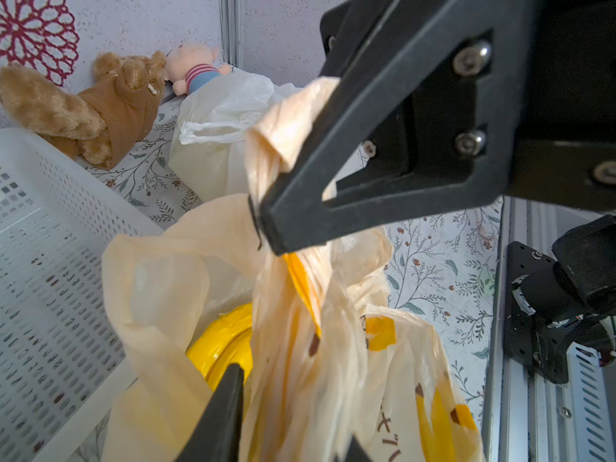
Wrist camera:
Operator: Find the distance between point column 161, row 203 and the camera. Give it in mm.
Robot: Roughly 389 mm.
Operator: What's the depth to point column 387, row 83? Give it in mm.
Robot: Roughly 63 mm.
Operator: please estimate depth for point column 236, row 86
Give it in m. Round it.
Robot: Roughly 0.34 m.
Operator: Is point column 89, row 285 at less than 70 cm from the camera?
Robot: Yes.
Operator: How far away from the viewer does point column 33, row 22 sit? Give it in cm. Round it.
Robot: Roughly 33 cm.
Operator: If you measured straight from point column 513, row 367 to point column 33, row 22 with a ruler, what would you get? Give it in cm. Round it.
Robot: Roughly 79 cm.
